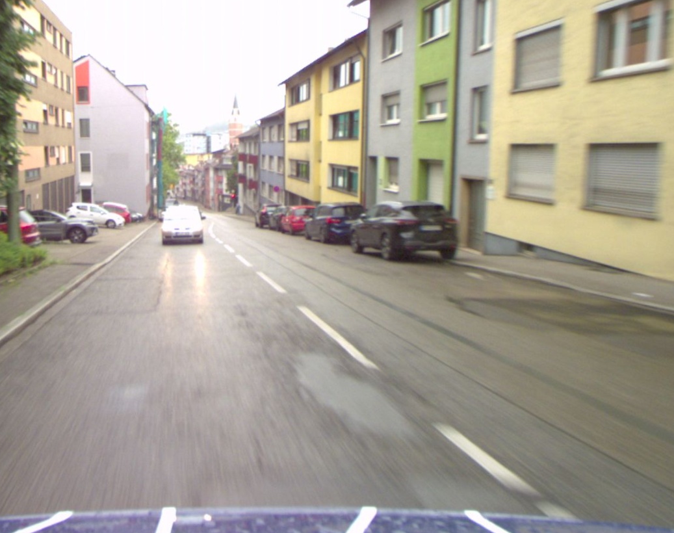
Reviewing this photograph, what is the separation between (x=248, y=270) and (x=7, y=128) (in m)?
6.59

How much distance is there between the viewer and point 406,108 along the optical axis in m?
24.0

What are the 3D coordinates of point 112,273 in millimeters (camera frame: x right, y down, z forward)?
(-5529, 240, 13758)

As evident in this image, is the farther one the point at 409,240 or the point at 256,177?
the point at 256,177

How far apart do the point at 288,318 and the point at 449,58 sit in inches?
565

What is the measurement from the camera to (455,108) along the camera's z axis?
20.1m

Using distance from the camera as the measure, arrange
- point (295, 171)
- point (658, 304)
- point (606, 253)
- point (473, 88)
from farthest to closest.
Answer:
point (295, 171), point (473, 88), point (606, 253), point (658, 304)

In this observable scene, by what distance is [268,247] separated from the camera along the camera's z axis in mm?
21614

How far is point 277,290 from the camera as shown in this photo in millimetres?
11375

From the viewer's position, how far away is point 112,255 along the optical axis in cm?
1832

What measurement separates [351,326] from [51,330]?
4048 millimetres

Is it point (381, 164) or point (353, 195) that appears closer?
point (381, 164)

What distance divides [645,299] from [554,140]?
16.8 feet

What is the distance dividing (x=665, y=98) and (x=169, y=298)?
9.65 meters

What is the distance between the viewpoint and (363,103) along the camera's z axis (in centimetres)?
2880

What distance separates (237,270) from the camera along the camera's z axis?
14.7 metres

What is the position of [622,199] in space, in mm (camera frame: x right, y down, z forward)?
(5385, -1425, 13942)

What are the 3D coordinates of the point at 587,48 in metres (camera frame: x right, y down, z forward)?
(5.05, -4.73, 14.32)

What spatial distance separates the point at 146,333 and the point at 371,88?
890 inches

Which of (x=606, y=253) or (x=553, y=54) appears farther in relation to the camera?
(x=553, y=54)

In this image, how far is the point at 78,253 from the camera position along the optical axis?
18864 millimetres

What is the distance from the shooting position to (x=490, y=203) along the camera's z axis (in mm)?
18506

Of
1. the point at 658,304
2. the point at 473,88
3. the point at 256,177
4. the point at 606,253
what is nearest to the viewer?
the point at 658,304
